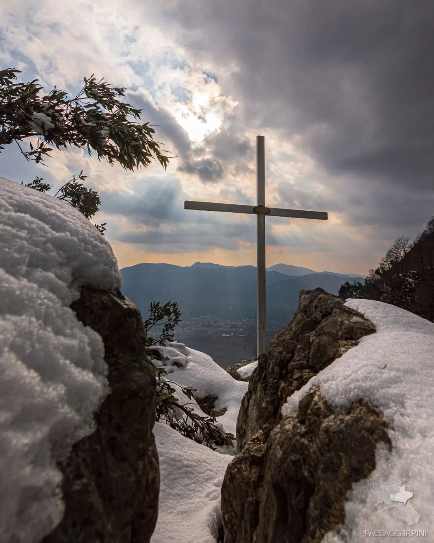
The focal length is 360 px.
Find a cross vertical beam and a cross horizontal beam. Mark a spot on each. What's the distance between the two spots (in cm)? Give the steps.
Cross vertical beam: at (260, 232), depth ≈ 487.1 cm
Cross horizontal beam: at (254, 209), depth ≈ 482.7 cm
Offset across the image ≈ 30.4 cm
Depth offset = 487.1 - 482.7 = 4.4 cm
Distance = sqrt(offset across the image^2 + depth offset^2) = sqrt(30.4^2 + 4.4^2) = 30.7 cm
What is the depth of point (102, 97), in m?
2.83
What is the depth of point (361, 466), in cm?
153.5
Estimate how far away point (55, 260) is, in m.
1.55
